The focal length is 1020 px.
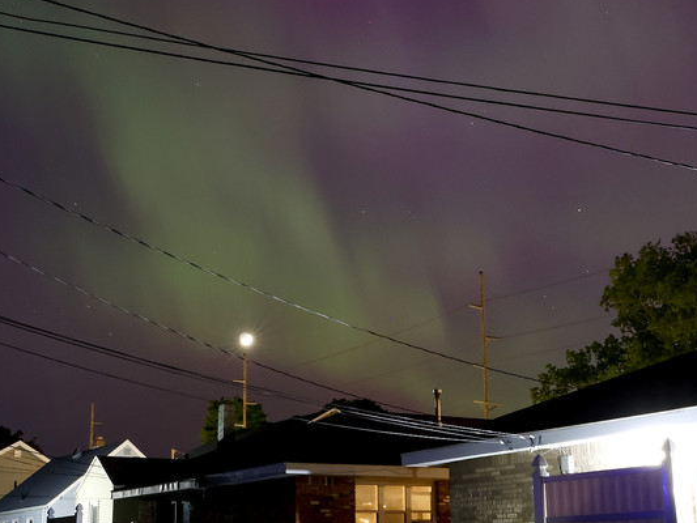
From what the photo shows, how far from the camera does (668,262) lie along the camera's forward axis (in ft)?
142

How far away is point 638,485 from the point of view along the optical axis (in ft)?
33.4

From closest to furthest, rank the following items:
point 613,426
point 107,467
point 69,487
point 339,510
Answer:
point 613,426 < point 339,510 < point 107,467 < point 69,487

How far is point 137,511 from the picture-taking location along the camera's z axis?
112 feet

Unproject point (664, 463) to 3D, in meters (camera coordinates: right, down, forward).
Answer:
(3.15, 2.02, 9.95)

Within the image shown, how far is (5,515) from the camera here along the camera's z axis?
4966 cm

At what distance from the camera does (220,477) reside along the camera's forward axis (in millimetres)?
24607

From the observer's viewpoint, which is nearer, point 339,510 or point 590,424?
point 590,424

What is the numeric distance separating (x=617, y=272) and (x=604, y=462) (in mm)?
30178

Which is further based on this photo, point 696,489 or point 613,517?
point 696,489

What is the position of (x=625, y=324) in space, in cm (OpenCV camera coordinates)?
(1200, 276, 4335)

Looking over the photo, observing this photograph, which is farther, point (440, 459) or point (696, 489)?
point (440, 459)

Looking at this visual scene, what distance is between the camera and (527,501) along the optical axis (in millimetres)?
15561

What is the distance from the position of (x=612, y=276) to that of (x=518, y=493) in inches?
1149

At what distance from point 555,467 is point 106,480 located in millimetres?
37618

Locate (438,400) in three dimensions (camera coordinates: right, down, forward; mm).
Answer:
(2097, 3231, 23560)

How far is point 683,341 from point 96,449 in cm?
3178

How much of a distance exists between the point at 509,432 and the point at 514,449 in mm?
421

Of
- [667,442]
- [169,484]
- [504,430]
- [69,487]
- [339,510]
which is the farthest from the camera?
[69,487]

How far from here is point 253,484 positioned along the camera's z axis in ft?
81.0

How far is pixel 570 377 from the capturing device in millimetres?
44871

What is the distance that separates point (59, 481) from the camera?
157ft

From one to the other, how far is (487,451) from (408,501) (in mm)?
8862
